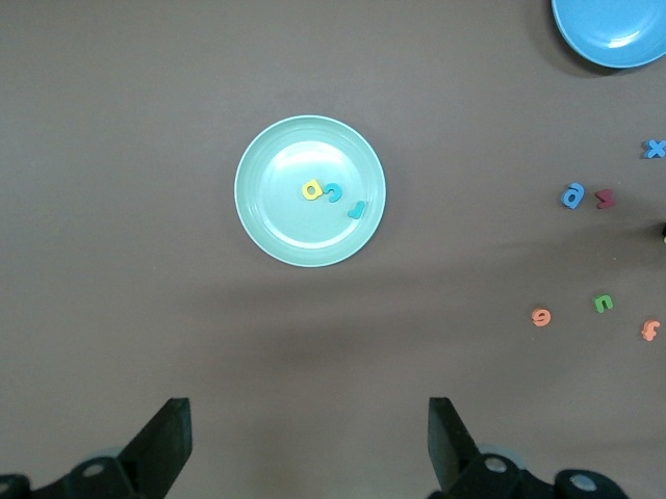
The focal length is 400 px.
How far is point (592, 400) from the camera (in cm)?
62.1
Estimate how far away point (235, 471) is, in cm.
61.5
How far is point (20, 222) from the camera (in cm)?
54.4
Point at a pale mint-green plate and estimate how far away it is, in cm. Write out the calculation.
Pixel: (302, 231)
Endpoints: (256, 137), (363, 245)
Size in the image = sqrt((363 - 256)^2 + (245 - 137)^2) = 152 px
Physical size: about 19.8 cm
Distance from the camera = focal length * physical size / size in the image = 400 * 19.8 / 152 = 52.1 cm
